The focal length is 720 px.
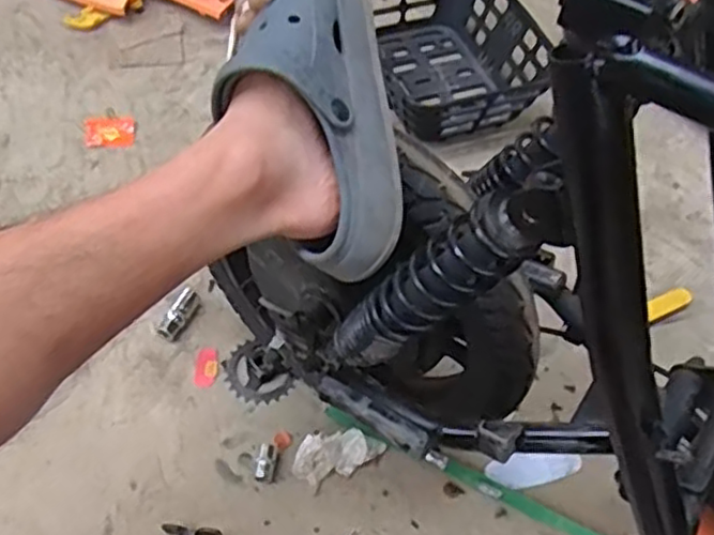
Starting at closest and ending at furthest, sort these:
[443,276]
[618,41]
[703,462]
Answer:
[618,41] → [443,276] → [703,462]

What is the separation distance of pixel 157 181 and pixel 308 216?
10.7cm

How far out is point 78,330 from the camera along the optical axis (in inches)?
15.66

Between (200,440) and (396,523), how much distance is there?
9.40 inches

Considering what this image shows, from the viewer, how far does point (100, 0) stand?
3.940ft

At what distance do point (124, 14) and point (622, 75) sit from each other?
1.09 m

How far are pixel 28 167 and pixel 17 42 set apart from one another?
26.8 centimetres

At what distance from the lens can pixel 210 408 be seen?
840 mm

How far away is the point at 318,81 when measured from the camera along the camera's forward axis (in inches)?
18.59

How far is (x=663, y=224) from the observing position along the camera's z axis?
105.5 cm

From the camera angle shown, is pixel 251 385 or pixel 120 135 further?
pixel 120 135

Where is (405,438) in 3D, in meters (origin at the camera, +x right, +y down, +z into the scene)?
(0.038, 0.136, 0.569)

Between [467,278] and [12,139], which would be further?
[12,139]

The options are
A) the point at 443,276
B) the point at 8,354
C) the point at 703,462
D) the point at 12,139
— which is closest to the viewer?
the point at 8,354

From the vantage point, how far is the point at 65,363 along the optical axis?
1.323 feet

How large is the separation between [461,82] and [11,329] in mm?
955

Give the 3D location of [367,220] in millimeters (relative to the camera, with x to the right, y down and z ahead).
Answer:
(7, -32, 489)

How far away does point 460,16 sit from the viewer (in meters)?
1.24

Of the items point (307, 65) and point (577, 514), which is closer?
point (307, 65)

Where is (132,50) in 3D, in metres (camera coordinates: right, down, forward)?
(-0.372, -0.359, 1.174)

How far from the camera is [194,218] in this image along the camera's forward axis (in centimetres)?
44.8

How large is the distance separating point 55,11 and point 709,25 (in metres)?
1.07

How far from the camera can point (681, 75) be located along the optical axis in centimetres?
28.0
